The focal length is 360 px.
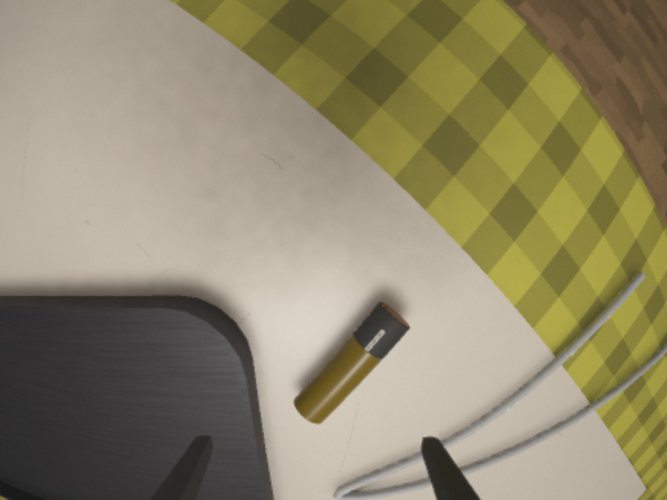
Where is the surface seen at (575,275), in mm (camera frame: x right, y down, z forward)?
(106, 10, 133)

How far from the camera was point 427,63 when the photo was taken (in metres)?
0.116

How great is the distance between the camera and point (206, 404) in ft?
0.430

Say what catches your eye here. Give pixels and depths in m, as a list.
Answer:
- battery (351,364): 0.118 m
- tray (100,404): 0.130 m

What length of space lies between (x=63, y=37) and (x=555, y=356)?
0.850 ft

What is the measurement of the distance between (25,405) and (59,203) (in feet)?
0.382

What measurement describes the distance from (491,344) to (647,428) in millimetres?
170

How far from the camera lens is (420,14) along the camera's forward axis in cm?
11.3

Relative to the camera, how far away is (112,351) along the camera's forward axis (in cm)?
12.6

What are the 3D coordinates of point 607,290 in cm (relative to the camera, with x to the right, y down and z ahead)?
(12.9, 1.8, 13.6)

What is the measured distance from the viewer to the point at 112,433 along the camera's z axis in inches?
5.24

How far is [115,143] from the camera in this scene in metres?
0.115

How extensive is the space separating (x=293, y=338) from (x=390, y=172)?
69mm

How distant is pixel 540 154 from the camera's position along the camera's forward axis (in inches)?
4.87

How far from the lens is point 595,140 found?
12.3cm
